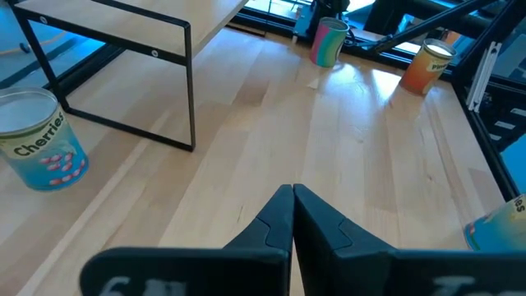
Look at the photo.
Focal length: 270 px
To come in line with the gripper, the pale lid seen at <28, 103> has to travel across the image to the right.
Vertical direction in the photo, the black metal bracket seen at <26, 16> to the pale lid seen at <28, 103>: down.
Side of the gripper the black metal bracket seen at <26, 16> is on (as seen in the image): left
